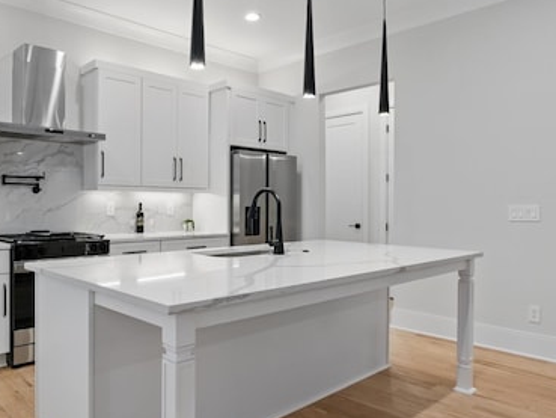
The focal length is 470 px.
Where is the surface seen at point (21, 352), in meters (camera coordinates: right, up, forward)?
(-1.83, -1.02, 3.16)

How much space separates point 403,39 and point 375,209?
2229mm

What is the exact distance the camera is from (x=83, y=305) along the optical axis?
66.4 inches

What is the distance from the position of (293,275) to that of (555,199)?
2620 millimetres

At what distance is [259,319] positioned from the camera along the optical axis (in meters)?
2.36

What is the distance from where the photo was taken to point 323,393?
2.82 m

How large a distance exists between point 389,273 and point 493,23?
2.70 m

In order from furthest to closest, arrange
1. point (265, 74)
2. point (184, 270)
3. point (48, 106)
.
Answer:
point (265, 74) > point (48, 106) > point (184, 270)

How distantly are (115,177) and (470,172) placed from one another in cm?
300

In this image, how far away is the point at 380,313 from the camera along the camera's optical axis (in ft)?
10.9

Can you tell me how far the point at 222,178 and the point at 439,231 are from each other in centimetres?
207

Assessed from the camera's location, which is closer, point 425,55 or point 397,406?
point 397,406

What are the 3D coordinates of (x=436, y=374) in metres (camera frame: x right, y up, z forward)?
(1.05, -1.12, 3.30)

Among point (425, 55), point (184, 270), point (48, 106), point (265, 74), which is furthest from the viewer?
point (265, 74)

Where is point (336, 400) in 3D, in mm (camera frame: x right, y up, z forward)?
(332, -1121, 2798)

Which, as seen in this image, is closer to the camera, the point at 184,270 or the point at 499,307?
the point at 184,270

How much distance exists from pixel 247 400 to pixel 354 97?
186 inches

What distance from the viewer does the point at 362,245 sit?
128 inches

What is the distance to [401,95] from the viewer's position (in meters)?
4.40

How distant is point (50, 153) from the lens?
3.83 metres

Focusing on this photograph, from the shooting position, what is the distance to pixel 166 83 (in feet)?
14.2

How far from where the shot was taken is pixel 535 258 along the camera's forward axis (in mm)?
3724

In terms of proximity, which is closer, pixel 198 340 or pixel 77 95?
pixel 198 340
